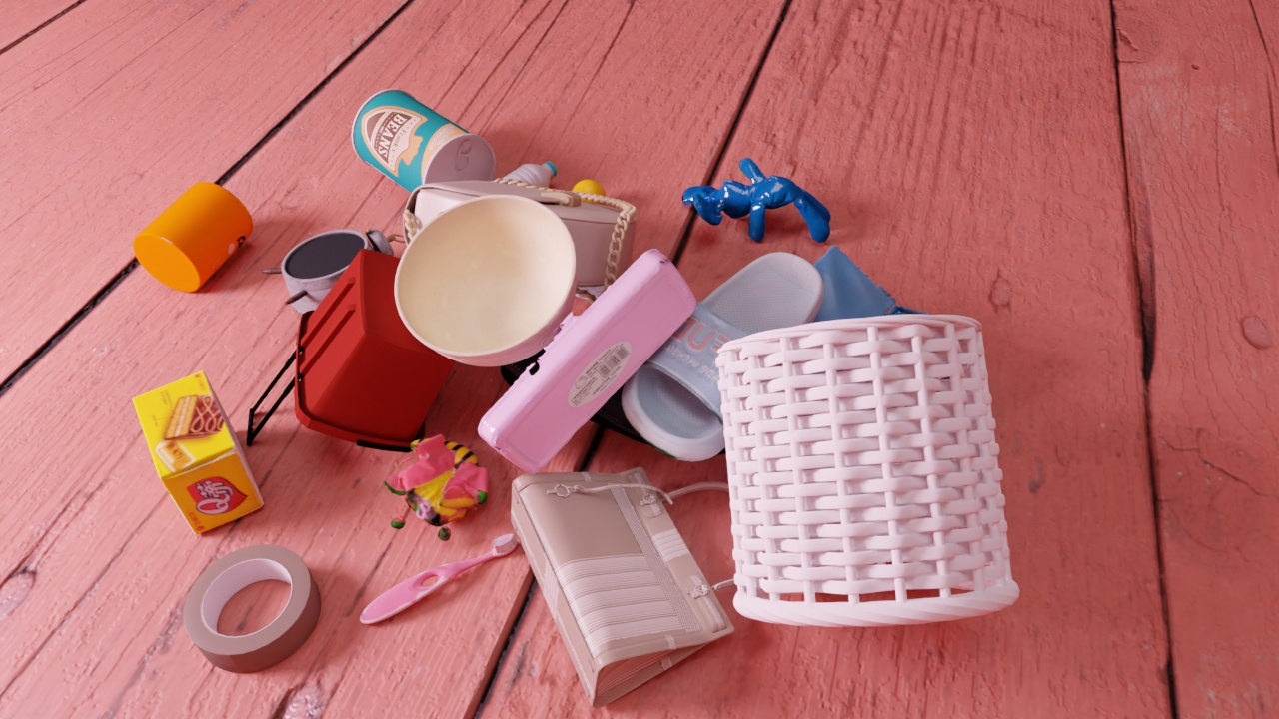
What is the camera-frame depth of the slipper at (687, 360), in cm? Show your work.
Opposite edges: (790, 252), (654, 446)
Real size across the view ~ 20.1 cm
Apparent size = sqrt((790 - 654)**2 + (446 - 252)**2) = 237 px
Focal length ~ 920 px
Distance = focal length * real size / apparent size = 920 * 20.1 / 237 = 78.0 cm
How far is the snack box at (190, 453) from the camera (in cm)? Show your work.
Opposite edges: (169, 383), (228, 523)
Real size across the view ~ 12.9 cm
Apparent size = sqrt((228 - 169)**2 + (523 - 383)**2) = 152 px
Distance = focal length * real size / apparent size = 920 * 12.9 / 152 = 78.1 cm
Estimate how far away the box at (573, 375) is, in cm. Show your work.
Opposite edges: (676, 268), (497, 453)
Real size across the view ~ 21.2 cm
Apparent size = sqrt((676 - 497)**2 + (453 - 268)**2) = 257 px
Distance = focal length * real size / apparent size = 920 * 21.2 / 257 = 75.9 cm
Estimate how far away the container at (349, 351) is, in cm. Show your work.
Opposite edges: (397, 258), (247, 444)
Real size across the view ~ 21.7 cm
Apparent size = sqrt((397 - 247)**2 + (444 - 258)**2) = 239 px
Distance = focal length * real size / apparent size = 920 * 21.7 / 239 = 83.5 cm
